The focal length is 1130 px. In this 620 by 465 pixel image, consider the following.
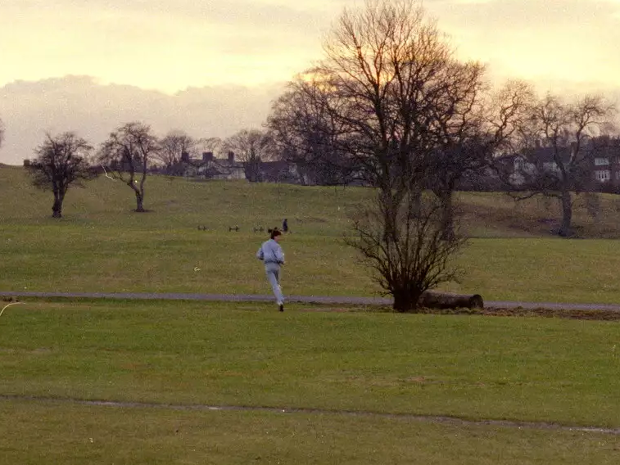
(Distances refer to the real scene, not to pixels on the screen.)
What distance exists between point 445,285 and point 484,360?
72.9 ft

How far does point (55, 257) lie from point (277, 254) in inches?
1025

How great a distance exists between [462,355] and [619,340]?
4.23 meters

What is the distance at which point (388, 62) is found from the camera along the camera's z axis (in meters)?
62.8

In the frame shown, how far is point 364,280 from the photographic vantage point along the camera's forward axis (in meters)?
45.2

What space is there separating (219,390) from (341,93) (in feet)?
153

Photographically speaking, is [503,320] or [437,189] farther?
[437,189]

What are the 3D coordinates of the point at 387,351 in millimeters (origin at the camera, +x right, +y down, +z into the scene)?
(1521, 2326, 22082)

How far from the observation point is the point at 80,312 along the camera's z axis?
3067 cm

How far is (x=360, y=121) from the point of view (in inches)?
2461

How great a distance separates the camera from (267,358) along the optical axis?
2153cm

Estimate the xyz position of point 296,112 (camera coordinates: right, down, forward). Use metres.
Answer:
(-0.84, -8.04, 76.29)

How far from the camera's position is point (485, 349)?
22083mm

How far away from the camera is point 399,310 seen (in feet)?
102

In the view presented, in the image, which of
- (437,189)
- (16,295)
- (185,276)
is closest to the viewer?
(16,295)

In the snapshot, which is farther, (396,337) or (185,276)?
(185,276)

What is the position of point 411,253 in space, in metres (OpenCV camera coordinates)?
(2.80, 0.58, 31.10)

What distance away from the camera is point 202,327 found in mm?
26541

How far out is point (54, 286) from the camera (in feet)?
144

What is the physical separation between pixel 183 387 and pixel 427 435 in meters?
5.91

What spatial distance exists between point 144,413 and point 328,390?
11.5 feet

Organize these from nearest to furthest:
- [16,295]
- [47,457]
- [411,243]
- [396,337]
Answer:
[47,457] → [396,337] → [411,243] → [16,295]
